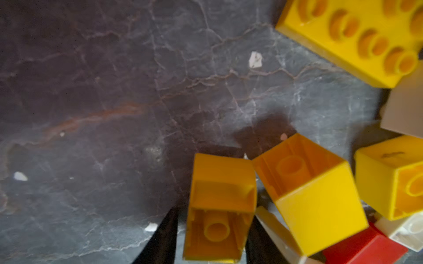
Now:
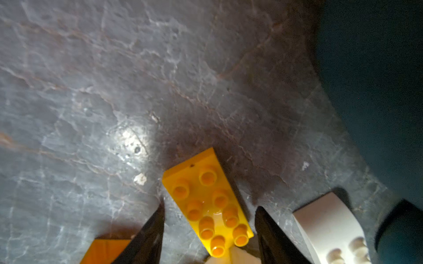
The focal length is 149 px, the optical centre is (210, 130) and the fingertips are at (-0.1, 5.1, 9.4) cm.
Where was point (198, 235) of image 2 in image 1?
[358, 61]
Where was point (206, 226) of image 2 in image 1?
[376, 35]
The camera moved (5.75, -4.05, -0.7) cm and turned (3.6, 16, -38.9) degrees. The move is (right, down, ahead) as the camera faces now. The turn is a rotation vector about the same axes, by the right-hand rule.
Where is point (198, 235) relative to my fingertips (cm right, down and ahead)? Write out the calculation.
Match in image 1: (358, 61)
Lens distortion: small
Without the rotation = (358, 61) rotated by (-3.6, -16, 38.9) degrees = (298, 157)
Parallax in x = 298 - 198 = 100 px
Pixels from centre = 298 - 210 = 88 px
Depth = (focal length * move right - pixels from centre * move ahead) / parallax = (149 * 5.75 - 88 * (-0.7)) / 100 = (856.75 - (-61.6)) / 100 = 918.35 / 100 = 9.2 cm
Right of the camera ≈ -0.7 cm
Down from the camera ≈ 6.0 cm
From the fingertips = (right, down, depth) - fingertips = (-0.7, 6.0, 9.2) - (-0.1, 5.1, 9.4) = (-0.6, 0.9, -0.2) cm
Between the fingers? yes
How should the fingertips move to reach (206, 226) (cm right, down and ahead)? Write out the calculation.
Match in image 1: (376, 35)
Lens distortion: small
Without the rotation = (376, 35) rotated by (-3.6, -16, 38.9) degrees = (317, 149)
Parallax in x = 317 - 206 = 111 px
Pixels from centre = 317 - 210 = 107 px
Depth = (focal length * move right - pixels from centre * move ahead) / parallax = (149 * 5.75 - 107 * (-0.7)) / 111 = (856.75 - (-74.9)) / 111 = 931.65 / 111 = 8.4 cm
Right of the camera ≈ -0.2 cm
Down from the camera ≈ 5.1 cm
From the fingertips = (right, down, depth) - fingertips = (-0.2, 5.1, 8.4) - (-0.1, 5.1, 9.4) = (-0.1, 0.0, -1.0) cm
Between the fingers? yes
